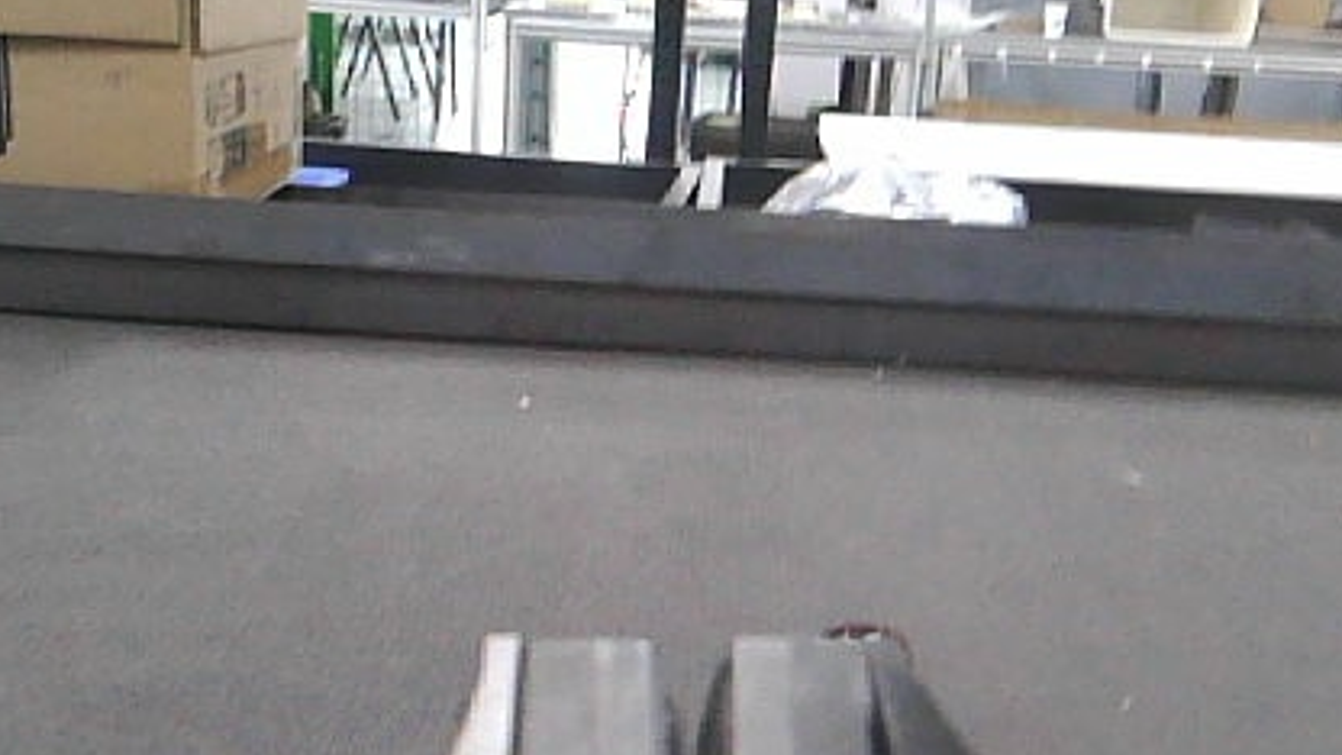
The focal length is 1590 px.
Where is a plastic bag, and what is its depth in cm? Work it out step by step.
Pixel: (879, 188)
Opposite edges: (786, 184), (1021, 197)
Size in the image = sqrt((1021 - 786)^2 + (197 - 184)^2) = 235 px
Actual size ≈ 24.2 cm
Depth = focal length * actual size / size in the image = 1590 * 24.2 / 235 = 163.7 cm
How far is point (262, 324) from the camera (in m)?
0.931
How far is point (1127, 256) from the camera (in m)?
0.908
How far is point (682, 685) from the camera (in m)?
0.545
